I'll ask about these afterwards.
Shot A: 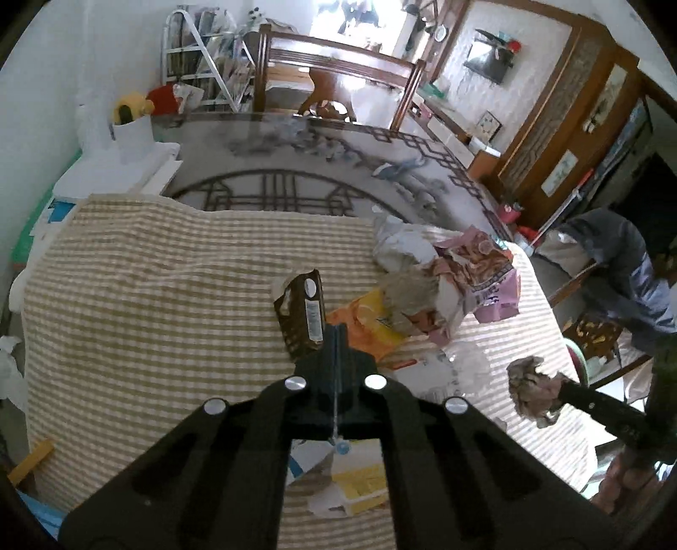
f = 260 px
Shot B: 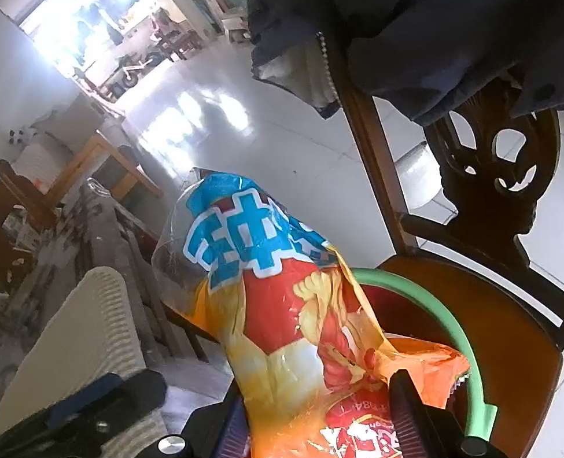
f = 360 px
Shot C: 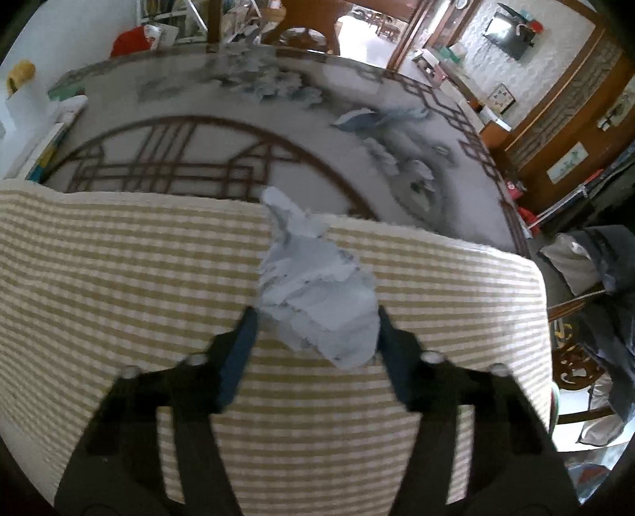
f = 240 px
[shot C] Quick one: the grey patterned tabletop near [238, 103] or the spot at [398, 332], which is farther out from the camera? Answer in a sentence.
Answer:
When the spot at [398, 332] and the grey patterned tabletop near [238, 103] are compared by camera distance, the farther is the grey patterned tabletop near [238, 103].
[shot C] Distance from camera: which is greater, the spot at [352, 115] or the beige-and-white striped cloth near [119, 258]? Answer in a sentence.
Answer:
For the spot at [352, 115] versus the beige-and-white striped cloth near [119, 258], the deeper object is the spot at [352, 115].
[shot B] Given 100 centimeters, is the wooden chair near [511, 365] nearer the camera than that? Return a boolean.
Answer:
true
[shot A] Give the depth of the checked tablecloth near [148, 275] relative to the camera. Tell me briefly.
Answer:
The depth of the checked tablecloth near [148, 275] is 20.5 centimeters.
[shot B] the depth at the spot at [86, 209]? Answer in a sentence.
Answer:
The spot at [86, 209] lies at roughly 61.2 centimeters from the camera.
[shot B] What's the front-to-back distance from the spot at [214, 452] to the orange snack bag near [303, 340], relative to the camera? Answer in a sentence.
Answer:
The additional distance from the camera to the orange snack bag near [303, 340], beyond the spot at [214, 452], is 2.5 centimeters.
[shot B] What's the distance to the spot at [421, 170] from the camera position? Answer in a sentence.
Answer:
The distance between the lens and the spot at [421, 170] is 54.5 centimeters.
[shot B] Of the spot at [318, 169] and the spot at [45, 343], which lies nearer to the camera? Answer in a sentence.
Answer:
Depth-wise, of the spot at [318, 169] and the spot at [45, 343], the nearer is the spot at [45, 343].
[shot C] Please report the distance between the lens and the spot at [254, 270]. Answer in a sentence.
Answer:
Along the camera's viewing axis, the spot at [254, 270] is 14.9 centimeters out.
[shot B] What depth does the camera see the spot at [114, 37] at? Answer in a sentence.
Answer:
Seen from the camera, the spot at [114, 37] lies at a depth of 427.7 centimeters.
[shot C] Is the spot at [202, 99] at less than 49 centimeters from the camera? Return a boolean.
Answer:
true
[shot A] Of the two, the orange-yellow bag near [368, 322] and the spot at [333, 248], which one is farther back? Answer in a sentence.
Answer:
For the orange-yellow bag near [368, 322] versus the spot at [333, 248], the deeper object is the spot at [333, 248].
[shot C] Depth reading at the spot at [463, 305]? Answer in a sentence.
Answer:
The camera sees the spot at [463, 305] at a depth of 17.8 centimeters.
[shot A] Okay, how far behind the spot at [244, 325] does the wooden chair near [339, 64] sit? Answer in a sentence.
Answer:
The difference in camera distance, the wooden chair near [339, 64] minus the spot at [244, 325], is 26.2 centimeters.
